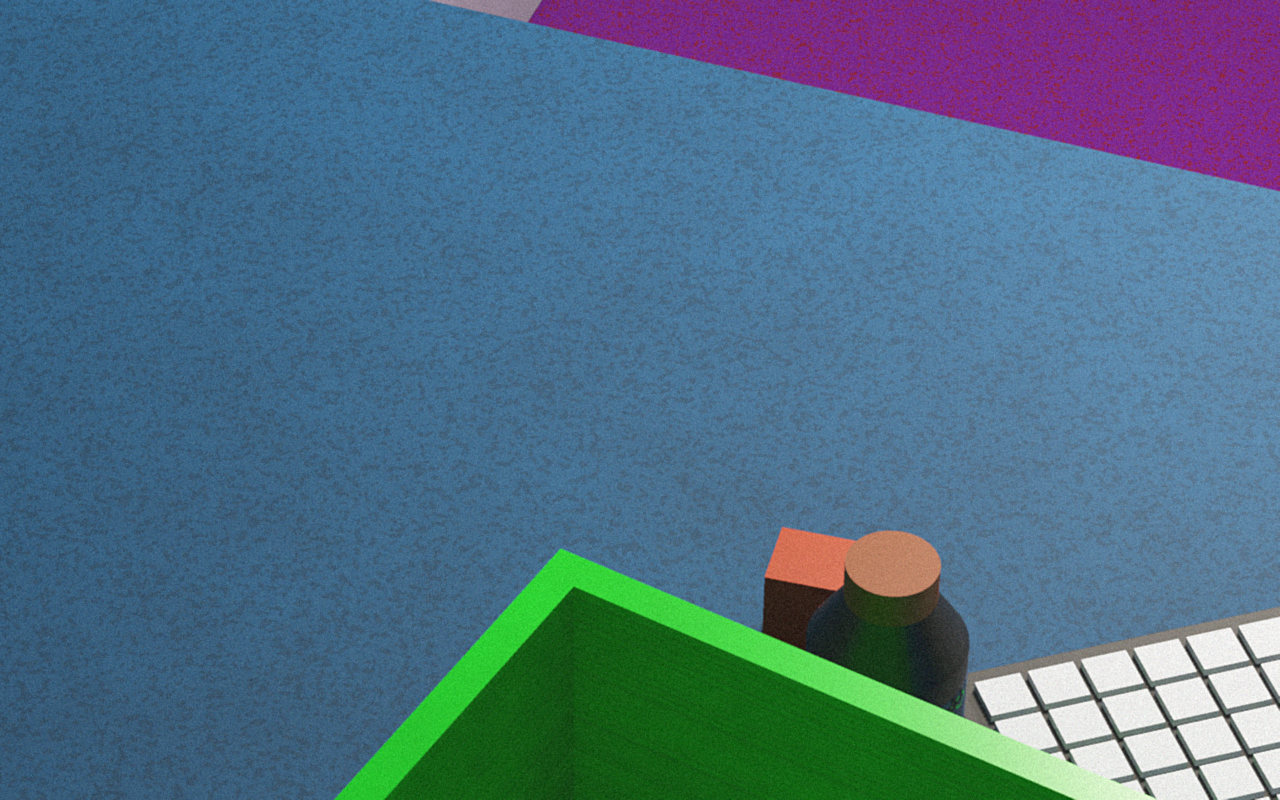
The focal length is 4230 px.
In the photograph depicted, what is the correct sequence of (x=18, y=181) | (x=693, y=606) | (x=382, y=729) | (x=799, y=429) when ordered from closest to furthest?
(x=693, y=606), (x=382, y=729), (x=799, y=429), (x=18, y=181)

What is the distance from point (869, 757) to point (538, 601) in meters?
0.10

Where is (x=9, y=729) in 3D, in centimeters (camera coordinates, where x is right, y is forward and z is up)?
(-21.0, 141.2, -11.0)

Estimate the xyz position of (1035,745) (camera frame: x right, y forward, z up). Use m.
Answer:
(0.130, 1.387, -0.113)

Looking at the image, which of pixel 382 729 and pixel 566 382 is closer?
pixel 382 729

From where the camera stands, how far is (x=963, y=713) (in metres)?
1.36

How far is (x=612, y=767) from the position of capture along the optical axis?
1.26 m

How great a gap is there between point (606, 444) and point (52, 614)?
210 millimetres

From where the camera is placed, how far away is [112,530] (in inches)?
58.50

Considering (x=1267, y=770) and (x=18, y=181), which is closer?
(x=1267, y=770)

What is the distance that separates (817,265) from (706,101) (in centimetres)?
11.0

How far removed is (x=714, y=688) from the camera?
121.4cm

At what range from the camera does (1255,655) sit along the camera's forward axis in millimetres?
1420

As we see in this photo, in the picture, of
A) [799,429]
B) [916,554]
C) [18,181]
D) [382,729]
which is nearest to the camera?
[916,554]

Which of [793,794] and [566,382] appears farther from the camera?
[566,382]

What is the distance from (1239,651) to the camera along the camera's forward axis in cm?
142.1

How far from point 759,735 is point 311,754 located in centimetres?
23.9

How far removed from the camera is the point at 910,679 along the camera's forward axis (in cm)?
132.3

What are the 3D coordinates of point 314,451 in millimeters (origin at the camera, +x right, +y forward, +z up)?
(-117, 1518, -18)

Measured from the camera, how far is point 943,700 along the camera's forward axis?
1.33 m

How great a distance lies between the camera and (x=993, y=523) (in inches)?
58.77

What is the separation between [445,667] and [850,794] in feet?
0.85
